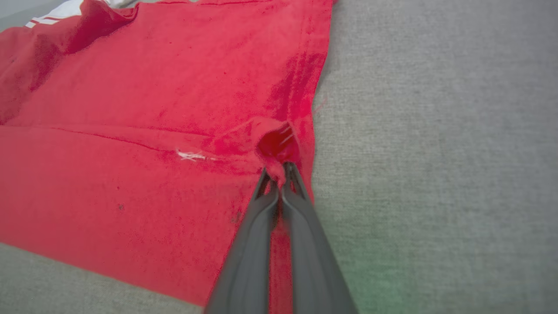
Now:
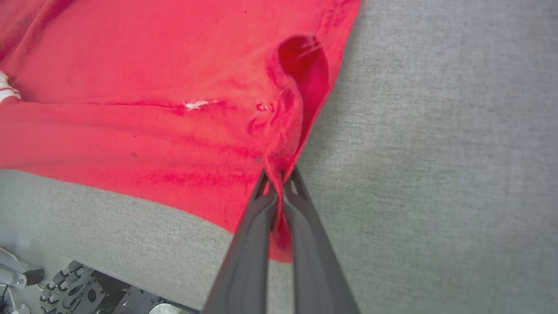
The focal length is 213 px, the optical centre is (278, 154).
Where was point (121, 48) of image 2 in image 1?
[76, 143]
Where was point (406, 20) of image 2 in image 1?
[379, 120]
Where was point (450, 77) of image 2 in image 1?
[436, 179]
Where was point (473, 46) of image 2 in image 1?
[452, 144]
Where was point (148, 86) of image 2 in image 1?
[99, 187]
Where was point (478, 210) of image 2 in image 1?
out of view
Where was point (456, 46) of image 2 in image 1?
[435, 145]
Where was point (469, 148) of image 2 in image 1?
[475, 261]
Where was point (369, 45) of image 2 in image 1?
[346, 145]
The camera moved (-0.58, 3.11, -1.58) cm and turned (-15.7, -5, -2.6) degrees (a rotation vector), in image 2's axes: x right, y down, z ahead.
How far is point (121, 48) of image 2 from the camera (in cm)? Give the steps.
Same point in image 1: (76, 143)
Lens distortion: too large to triangulate
Depth by eye ~ 17.5 cm
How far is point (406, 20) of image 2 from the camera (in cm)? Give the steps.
Same point in image 1: (379, 120)
Lens distortion: small
Corrected for the turn = (379, 120) rotated by (15.7, 5, 2.6) degrees = (416, 58)
Parallax in y = 58 - 20 = 38 px
Pixels from centre = 58 - 154 = -96 px
Depth = (focal length * move down - pixels from centre * move ahead) / parallax = (213 * 3.11 - (-96) * (-1.58)) / 38 = (662.43 - 151.68) / 38 = 510.75 / 38 = 13.4 cm
